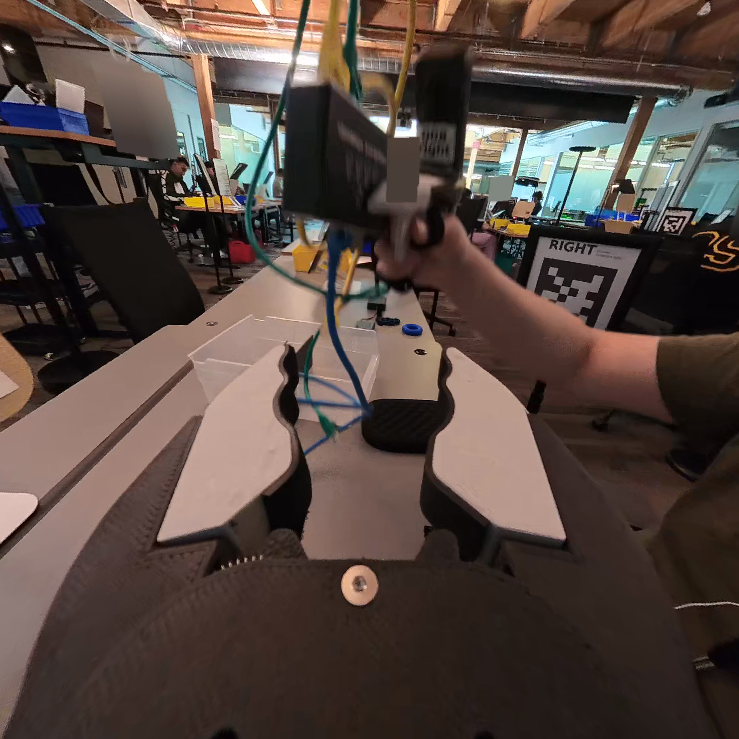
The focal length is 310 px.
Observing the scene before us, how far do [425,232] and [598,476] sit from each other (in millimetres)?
1668

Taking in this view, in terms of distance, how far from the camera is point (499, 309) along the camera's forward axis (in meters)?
0.348

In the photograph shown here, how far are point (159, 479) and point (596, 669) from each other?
0.086 metres

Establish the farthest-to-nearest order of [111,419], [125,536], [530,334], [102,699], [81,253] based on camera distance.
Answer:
[81,253], [111,419], [530,334], [125,536], [102,699]

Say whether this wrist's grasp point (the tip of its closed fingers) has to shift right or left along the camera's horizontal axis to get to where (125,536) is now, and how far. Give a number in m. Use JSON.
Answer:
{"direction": "left", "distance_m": 0.047}

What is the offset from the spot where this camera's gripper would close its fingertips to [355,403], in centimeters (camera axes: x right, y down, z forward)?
(-2.3, 6.5, 36.3)

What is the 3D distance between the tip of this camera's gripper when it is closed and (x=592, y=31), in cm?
729.5

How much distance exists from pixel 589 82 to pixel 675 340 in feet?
22.054

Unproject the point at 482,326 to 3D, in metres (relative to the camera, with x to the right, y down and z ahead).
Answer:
(0.135, -0.052, 0.372)

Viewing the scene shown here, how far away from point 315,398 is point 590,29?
7186 millimetres

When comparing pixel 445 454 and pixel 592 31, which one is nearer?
pixel 445 454

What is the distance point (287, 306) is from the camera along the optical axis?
3.701 ft

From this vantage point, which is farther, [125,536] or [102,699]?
[125,536]

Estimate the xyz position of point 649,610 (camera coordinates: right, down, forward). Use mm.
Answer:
(45, 39, 50)

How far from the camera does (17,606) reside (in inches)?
11.21

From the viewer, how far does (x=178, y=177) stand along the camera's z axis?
374.6cm

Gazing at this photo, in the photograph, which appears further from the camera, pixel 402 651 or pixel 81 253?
pixel 81 253

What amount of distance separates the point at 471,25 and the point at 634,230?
401.3 centimetres

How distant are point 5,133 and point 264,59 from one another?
461.4cm

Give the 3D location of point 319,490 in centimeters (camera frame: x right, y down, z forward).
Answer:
(-6.7, 16.3, 41.9)

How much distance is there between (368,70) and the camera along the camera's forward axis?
15.381 feet

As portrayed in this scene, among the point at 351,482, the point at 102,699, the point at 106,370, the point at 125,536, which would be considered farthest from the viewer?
the point at 106,370

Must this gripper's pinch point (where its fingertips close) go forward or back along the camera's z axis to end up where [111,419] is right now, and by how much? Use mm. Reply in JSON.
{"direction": "forward", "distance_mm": 364}

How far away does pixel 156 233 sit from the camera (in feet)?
3.626

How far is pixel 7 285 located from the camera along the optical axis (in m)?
1.887

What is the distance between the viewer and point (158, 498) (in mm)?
67

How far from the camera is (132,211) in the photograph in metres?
1.006
